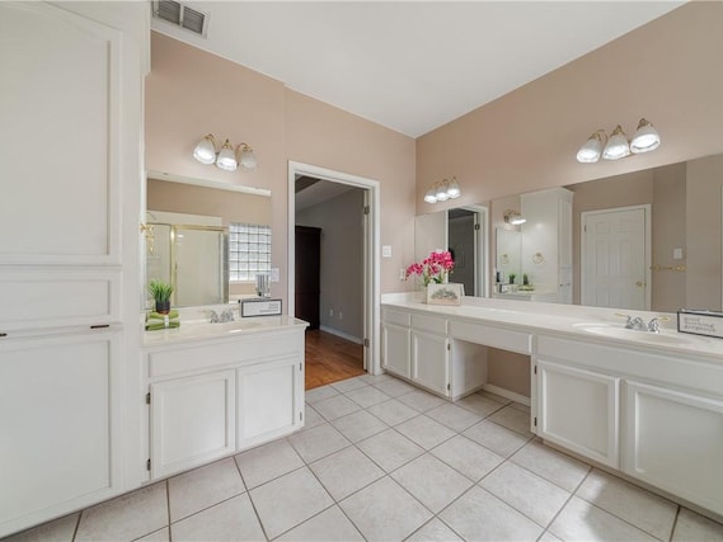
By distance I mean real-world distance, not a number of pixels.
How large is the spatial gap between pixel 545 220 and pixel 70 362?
325 cm

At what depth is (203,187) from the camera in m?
2.18

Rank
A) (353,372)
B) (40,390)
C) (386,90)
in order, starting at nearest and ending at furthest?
1. (40,390)
2. (386,90)
3. (353,372)

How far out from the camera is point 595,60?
208cm

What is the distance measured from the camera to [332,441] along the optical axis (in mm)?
1991

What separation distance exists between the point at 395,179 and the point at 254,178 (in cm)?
168

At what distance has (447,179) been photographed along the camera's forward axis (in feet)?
10.2

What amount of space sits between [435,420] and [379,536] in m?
1.10

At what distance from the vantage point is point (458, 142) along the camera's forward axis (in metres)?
3.04

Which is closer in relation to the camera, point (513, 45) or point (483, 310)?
point (513, 45)

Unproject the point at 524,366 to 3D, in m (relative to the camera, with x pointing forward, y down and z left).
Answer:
(2.52, 0.85, -1.45)

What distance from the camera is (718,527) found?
1.31 meters

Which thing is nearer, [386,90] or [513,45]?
[513,45]

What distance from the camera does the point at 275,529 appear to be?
1307 millimetres

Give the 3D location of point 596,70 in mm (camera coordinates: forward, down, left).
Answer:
(2078, -1480, -1733)

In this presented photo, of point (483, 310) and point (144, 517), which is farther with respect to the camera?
point (483, 310)

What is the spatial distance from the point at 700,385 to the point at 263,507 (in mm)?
2204

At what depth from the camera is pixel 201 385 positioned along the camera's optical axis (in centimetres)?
165

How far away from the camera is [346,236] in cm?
495

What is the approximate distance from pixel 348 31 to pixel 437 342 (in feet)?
8.25

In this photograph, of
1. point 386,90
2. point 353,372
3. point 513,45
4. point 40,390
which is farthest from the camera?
point 353,372

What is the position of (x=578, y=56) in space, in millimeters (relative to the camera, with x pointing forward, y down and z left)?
(2155, -1640, -1660)

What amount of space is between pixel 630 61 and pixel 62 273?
355 cm
